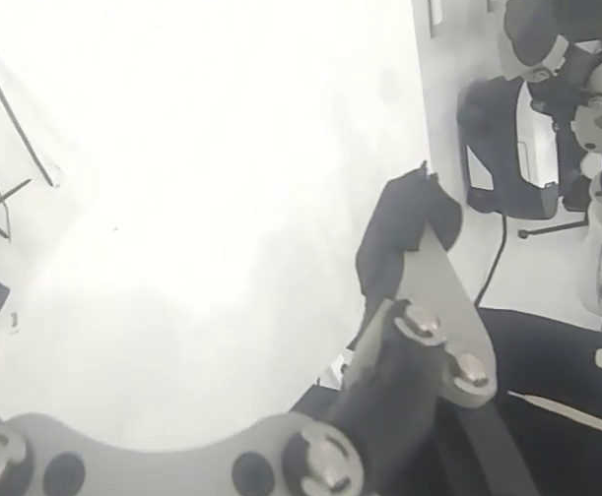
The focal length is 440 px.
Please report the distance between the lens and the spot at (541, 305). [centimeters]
376.2 centimeters.
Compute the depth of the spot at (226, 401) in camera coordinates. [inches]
14.3 inches.
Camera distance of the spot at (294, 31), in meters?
0.367 meters.
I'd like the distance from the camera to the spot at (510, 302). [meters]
3.334 meters.
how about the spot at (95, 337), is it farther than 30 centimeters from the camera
No.
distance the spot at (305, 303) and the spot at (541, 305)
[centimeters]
367.8 centimeters.
